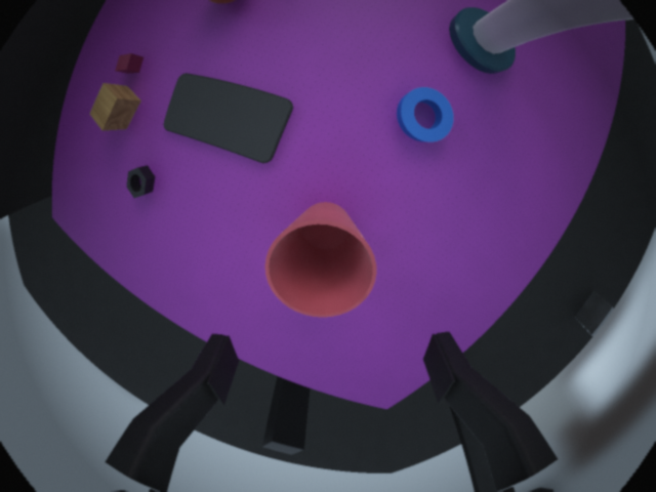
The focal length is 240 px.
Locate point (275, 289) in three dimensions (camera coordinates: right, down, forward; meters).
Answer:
(-0.042, 0.035, 0.183)

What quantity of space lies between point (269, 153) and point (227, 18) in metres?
0.190

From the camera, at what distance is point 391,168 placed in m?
0.244

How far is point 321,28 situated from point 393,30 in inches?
3.11

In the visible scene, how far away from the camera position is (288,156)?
242 mm

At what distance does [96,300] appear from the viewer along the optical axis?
61.70 inches

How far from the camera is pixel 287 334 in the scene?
0.346m

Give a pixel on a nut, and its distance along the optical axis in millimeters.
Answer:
(135, 182), 244 millimeters

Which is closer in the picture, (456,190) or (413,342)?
(456,190)

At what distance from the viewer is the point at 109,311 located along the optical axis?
1601mm

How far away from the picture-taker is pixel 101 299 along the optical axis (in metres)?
1.549

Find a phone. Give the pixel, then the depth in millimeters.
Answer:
[228, 116], 216 millimeters

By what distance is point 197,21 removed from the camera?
16.6cm

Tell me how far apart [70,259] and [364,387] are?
289.8cm

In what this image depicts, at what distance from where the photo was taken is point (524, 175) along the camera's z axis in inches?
9.20

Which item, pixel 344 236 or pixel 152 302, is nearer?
pixel 344 236

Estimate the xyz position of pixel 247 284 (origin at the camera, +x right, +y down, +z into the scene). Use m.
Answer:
(-0.111, 0.053, 0.311)

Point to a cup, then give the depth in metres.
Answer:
(321, 263), 0.255 metres

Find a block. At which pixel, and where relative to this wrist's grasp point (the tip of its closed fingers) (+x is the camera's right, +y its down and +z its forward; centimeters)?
[132,66], offset (-25.8, -28.9, 6.0)

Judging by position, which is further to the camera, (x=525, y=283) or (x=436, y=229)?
(x=525, y=283)

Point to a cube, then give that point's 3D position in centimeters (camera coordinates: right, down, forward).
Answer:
(114, 107), at (-26.1, -16.9, 16.8)

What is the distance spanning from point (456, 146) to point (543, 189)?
0.170m
